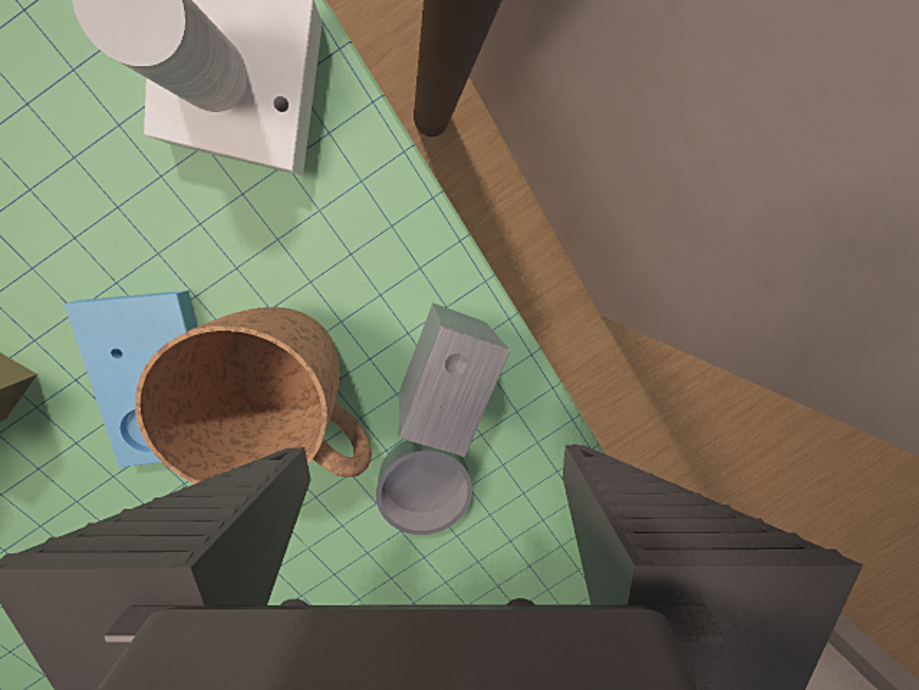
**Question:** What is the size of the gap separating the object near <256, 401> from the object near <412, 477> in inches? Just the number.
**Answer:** 1.0

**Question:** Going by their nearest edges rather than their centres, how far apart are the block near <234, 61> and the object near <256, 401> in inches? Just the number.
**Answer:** 2.8

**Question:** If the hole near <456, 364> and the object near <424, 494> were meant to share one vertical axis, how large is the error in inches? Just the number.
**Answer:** 4.0

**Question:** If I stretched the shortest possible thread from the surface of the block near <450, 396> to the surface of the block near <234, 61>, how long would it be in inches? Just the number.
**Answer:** 3.9

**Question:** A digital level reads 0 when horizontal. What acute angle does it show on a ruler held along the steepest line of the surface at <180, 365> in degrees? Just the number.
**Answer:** 88

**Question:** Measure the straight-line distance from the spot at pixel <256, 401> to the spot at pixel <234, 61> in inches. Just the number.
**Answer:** 7.0

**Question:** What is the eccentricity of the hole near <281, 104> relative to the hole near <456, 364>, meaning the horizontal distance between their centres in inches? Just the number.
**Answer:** 5.7

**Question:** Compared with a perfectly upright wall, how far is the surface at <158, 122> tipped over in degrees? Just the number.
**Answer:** 90

